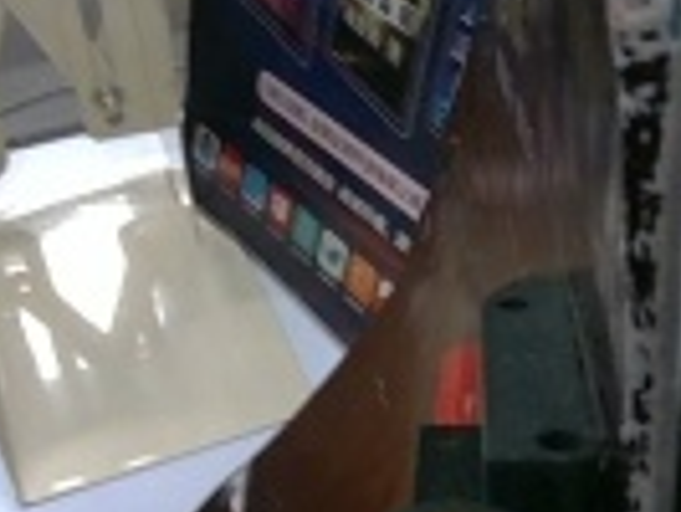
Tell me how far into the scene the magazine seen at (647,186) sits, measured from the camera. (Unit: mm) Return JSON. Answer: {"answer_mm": 61}
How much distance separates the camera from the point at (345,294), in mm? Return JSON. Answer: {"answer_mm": 343}
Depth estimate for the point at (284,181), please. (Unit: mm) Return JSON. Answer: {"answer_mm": 358}
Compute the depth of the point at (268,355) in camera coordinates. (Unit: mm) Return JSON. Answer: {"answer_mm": 348}
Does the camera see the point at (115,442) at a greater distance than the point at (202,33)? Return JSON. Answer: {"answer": false}
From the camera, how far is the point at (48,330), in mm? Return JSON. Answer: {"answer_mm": 365}
